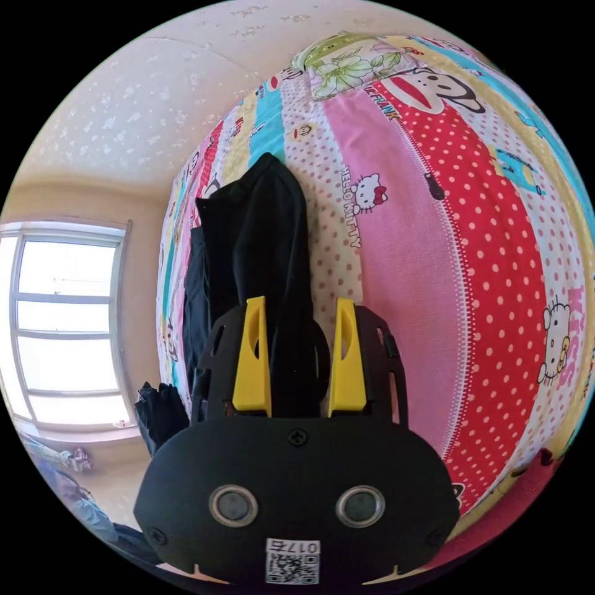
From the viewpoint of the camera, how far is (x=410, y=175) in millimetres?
131

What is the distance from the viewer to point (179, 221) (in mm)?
572

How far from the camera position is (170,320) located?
0.577 meters

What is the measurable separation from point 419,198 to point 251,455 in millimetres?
222

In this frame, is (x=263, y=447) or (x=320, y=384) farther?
(x=320, y=384)

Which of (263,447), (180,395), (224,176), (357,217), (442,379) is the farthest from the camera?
(180,395)

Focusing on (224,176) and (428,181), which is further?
(224,176)

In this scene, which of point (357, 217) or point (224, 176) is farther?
point (224, 176)

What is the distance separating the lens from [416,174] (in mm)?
127

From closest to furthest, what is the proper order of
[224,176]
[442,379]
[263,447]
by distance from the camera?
[263,447], [442,379], [224,176]

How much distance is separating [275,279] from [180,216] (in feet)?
2.180

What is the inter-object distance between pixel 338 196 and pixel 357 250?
74mm

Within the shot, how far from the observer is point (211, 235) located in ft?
0.826

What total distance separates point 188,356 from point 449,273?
577 millimetres

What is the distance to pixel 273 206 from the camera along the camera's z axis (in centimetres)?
23.7

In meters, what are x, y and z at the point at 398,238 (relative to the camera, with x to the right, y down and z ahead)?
(0.098, -0.064, 0.144)

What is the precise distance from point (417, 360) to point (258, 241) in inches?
9.39

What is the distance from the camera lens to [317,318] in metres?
0.201

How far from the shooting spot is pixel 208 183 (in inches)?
16.47

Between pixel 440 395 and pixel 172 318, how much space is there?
742 millimetres

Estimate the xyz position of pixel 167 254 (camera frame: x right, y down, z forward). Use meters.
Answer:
(-0.592, -0.229, 0.645)

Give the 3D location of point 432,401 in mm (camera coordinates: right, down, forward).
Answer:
(128, 91, 118)

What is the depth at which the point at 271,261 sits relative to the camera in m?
0.229
